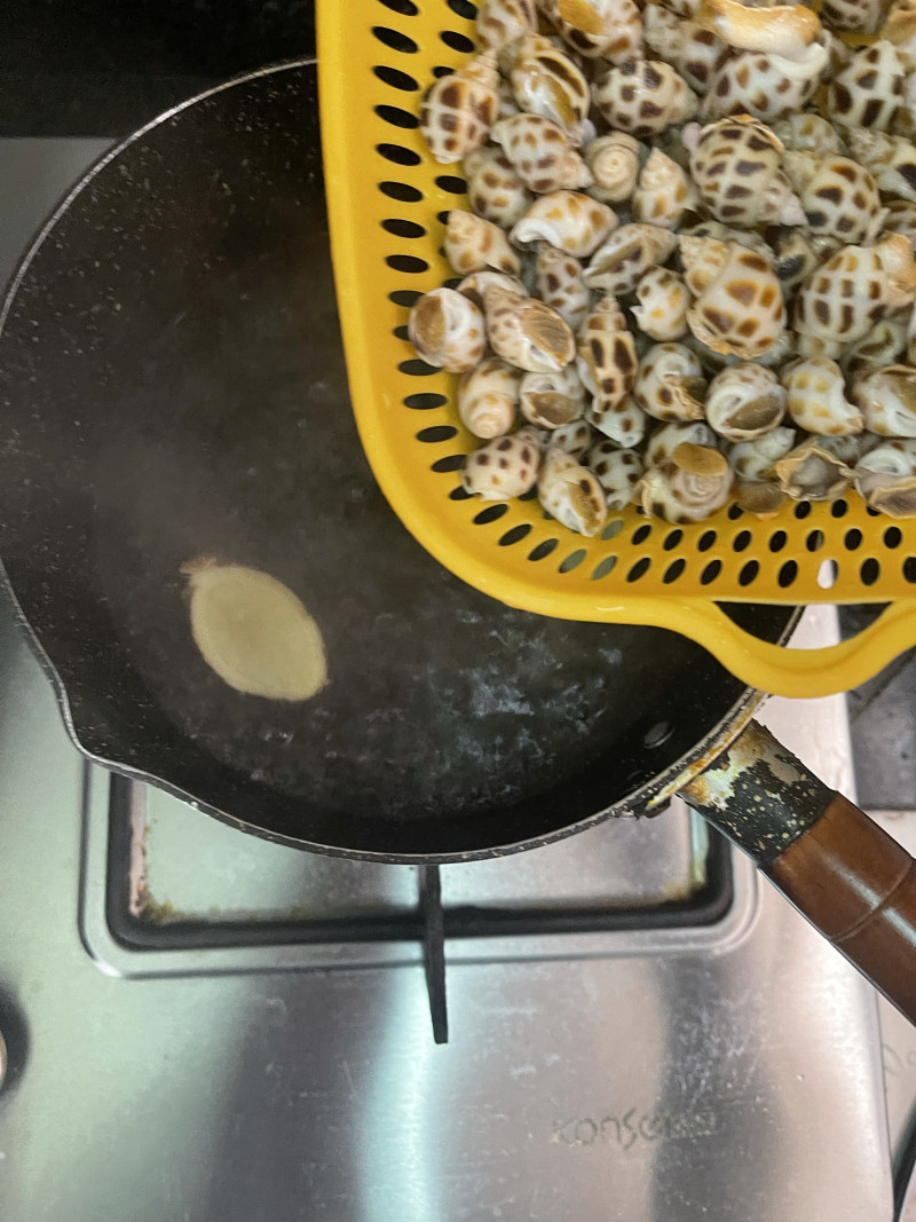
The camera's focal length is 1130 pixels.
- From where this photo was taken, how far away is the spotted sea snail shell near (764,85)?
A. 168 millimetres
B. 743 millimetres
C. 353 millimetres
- C
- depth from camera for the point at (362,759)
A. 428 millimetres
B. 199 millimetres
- A
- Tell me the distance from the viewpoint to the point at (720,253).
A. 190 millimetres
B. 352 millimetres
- B
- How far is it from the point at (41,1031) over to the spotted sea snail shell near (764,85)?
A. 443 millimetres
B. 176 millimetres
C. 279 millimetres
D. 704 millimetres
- A
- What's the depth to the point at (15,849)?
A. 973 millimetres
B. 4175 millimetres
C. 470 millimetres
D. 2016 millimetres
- C
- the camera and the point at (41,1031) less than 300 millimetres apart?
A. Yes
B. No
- B
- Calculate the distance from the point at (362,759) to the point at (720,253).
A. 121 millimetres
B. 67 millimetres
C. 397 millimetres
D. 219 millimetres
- D
